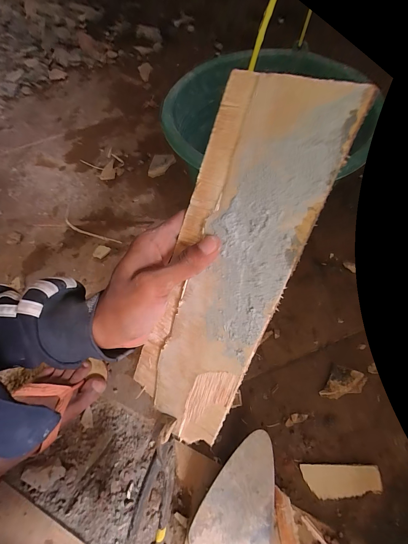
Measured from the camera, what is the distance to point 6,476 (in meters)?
0.37

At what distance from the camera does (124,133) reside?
0.71 metres

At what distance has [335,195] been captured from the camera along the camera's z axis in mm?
502

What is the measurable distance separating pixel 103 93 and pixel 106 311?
36.69 inches

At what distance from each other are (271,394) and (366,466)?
13.7cm

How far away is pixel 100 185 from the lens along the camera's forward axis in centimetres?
64.2

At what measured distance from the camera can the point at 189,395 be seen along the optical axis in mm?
213

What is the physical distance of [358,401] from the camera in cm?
37.3

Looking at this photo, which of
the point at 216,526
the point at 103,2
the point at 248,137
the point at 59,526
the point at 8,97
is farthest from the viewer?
the point at 103,2

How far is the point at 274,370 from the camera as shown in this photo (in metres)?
0.40

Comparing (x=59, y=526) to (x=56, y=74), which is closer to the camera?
(x=59, y=526)

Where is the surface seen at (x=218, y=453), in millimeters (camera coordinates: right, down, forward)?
(19, 248, 360)

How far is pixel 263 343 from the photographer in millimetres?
418

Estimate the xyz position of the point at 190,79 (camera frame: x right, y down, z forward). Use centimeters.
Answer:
(-2.0, -28.7, 39.3)

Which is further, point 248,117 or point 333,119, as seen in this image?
point 248,117

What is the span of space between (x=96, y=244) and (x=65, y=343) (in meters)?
0.40

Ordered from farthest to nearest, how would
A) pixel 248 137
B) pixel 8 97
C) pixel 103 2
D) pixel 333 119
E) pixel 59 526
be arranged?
pixel 103 2
pixel 8 97
pixel 59 526
pixel 248 137
pixel 333 119

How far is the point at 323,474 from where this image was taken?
338 millimetres

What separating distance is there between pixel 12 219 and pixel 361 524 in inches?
32.02

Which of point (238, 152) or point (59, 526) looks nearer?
point (238, 152)

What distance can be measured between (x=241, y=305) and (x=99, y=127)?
2.598 ft

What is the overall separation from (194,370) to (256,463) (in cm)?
20.0

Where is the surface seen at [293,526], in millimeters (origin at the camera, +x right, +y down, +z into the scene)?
(107, 305, 315)
